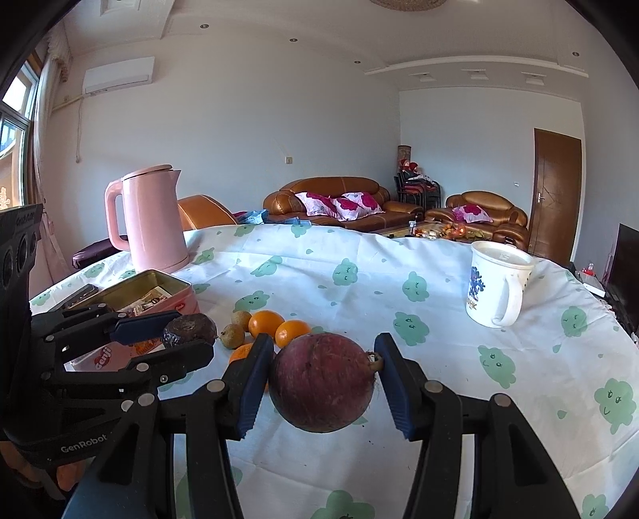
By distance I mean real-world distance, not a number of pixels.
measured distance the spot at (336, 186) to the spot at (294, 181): 1.8 ft
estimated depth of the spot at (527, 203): 8.9 ft
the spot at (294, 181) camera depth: 9.8 ft
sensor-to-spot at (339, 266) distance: 1.4 ft
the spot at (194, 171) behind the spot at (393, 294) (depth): 5.9 ft
